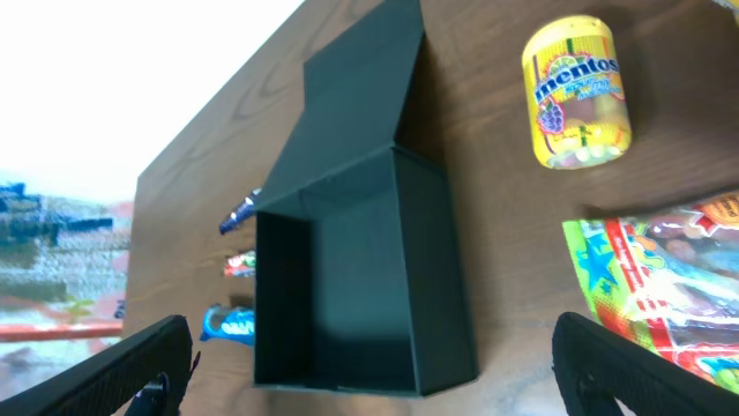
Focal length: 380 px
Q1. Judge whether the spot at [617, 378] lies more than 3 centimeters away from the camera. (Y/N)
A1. Y

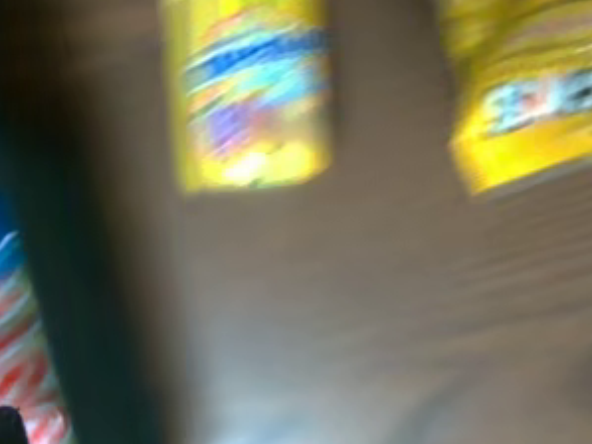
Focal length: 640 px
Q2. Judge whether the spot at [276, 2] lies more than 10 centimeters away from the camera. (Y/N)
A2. Y

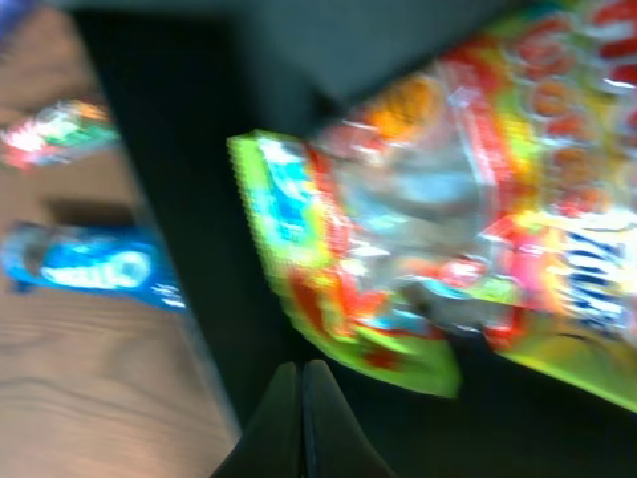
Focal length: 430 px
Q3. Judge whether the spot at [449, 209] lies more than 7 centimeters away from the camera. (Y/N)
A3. Y

